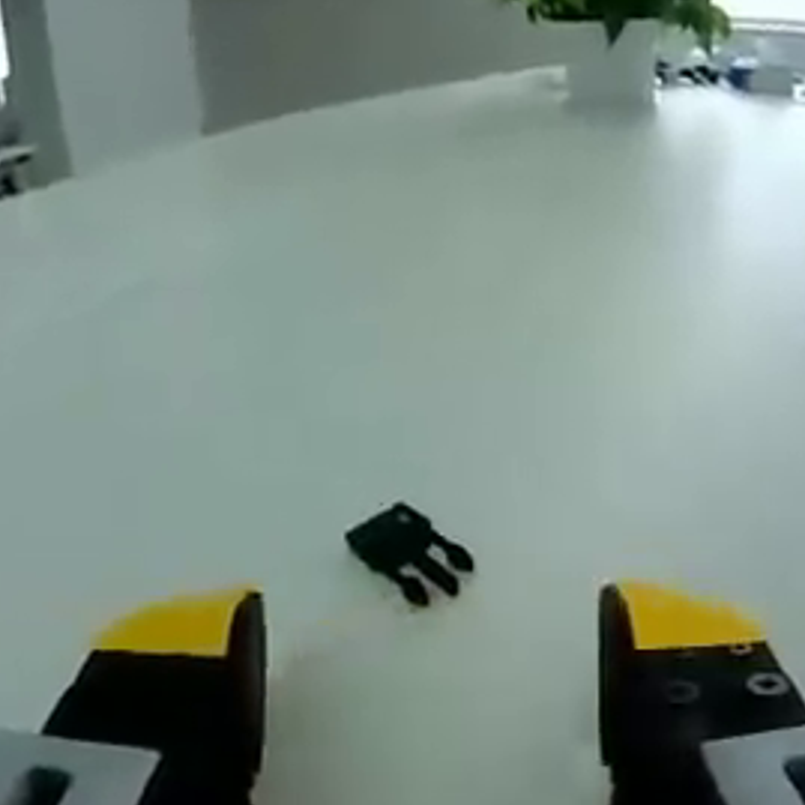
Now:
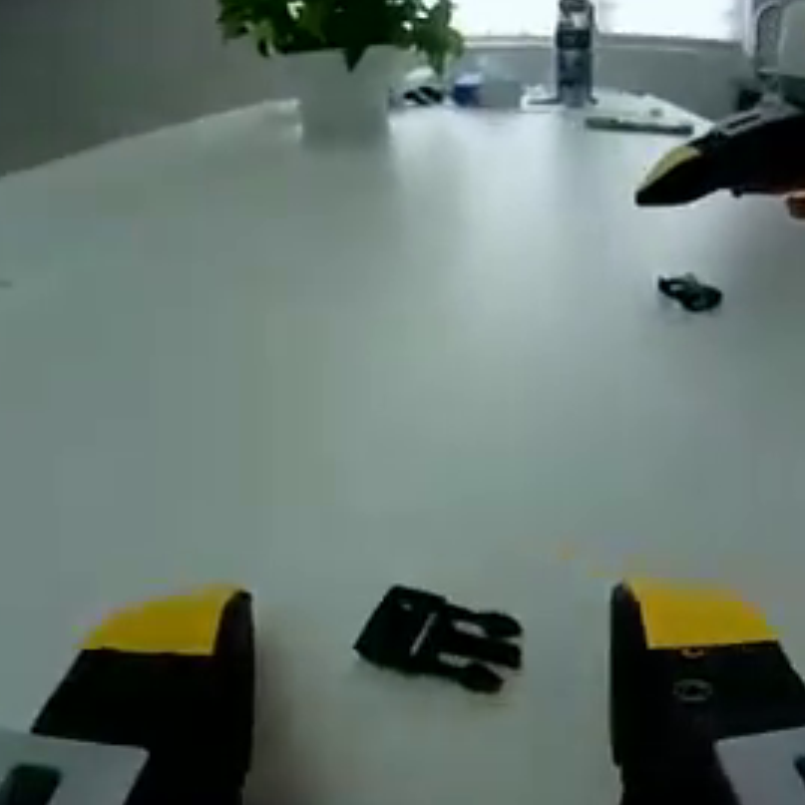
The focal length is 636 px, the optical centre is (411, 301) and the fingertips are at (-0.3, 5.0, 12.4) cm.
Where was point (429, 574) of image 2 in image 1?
[437, 505]
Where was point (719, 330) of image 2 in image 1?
out of view
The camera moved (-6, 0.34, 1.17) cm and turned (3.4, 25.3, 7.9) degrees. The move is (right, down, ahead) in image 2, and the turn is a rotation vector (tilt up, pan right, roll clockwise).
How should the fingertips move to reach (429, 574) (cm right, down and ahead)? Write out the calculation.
Same point in image 1: (437, 505)
Lens distortion: significant, but it mostly cancels in the depth
With the camera's turn undone = (437, 505) rotated by (-3.4, -25.3, -7.9) degrees = (175, 580)
Parallax in x = 175 - 429 = -254 px
Pixels from centre = 175 - 411 = -236 px
Depth = (focal length * move right - pixels from centre * move ahead) / parallax = (636 * (-6) - (-236) * 1.17) / (-254) = (-3816 - (-276.12)) / (-254) = -3539.88 / (-254) = 13.9 cm
Right of the camera ~ 0.4 cm
Down from the camera ~ 6.4 cm
Offset = (right, down, depth) - fingertips = (0.4, 6.4, 13.9) - (-0.3, 5.0, 12.4) = (0.7, 1.4, 1.5) cm
Between the fingers? maybe
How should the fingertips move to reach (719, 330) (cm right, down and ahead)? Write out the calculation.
Same point in image 1: out of view, so can't triangulate
Depth by eye ~ 24.8 cm
Right of the camera ~ 13.1 cm
Down from the camera ~ 1.2 cm
Offset = (right, down, depth) - fingertips = (13.1, 1.2, 24.8) - (-0.3, 5.0, 12.4) = (13.4, -3.8, 12.4) cm
Between the fingers? no
